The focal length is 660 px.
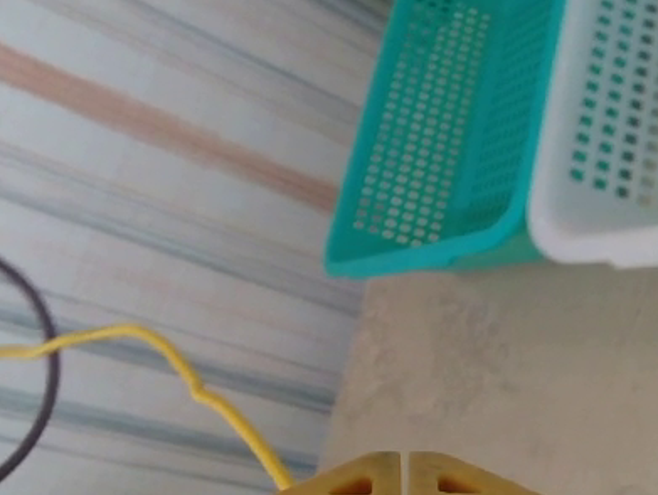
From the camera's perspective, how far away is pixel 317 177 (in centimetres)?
78.6

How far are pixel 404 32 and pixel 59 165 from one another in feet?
1.181

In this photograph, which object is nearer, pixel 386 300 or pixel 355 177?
pixel 355 177

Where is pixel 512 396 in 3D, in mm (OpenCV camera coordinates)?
(128, 104, 453)

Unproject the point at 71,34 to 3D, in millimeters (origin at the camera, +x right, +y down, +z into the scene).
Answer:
(-255, -213, 692)

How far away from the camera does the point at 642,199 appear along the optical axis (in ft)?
1.096

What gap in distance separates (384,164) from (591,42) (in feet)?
0.864

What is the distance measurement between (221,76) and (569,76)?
1.590ft

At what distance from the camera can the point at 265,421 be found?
29.15 inches

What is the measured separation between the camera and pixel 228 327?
2.405 feet

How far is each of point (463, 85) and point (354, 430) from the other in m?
0.349

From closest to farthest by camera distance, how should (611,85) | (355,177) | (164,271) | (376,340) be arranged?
(611,85)
(355,177)
(376,340)
(164,271)

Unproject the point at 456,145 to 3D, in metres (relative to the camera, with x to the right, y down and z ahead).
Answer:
(0.120, -0.095, 0.611)

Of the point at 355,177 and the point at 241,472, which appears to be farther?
the point at 241,472

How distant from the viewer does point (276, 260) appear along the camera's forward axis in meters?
0.760

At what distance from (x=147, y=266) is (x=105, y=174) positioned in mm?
102

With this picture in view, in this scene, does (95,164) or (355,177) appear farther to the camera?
(95,164)

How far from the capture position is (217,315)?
730 millimetres

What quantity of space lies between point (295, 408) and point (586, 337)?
41.9cm

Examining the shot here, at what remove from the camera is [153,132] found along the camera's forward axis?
28.25 inches

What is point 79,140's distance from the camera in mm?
689

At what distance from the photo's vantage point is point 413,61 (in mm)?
615

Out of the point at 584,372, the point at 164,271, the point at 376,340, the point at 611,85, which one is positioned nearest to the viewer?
the point at 611,85
